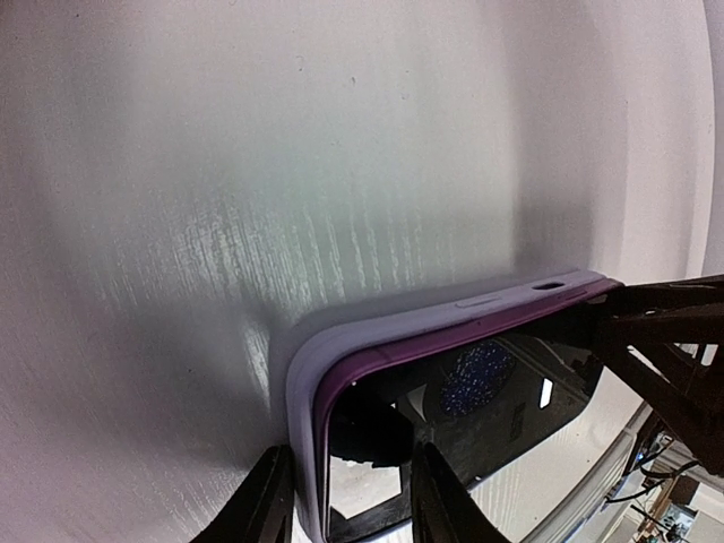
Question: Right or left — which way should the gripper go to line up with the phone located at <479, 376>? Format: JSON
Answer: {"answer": "right"}

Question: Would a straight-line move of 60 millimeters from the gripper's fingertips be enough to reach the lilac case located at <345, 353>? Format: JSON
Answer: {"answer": true}

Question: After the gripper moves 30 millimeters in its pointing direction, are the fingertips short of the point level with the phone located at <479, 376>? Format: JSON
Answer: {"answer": false}

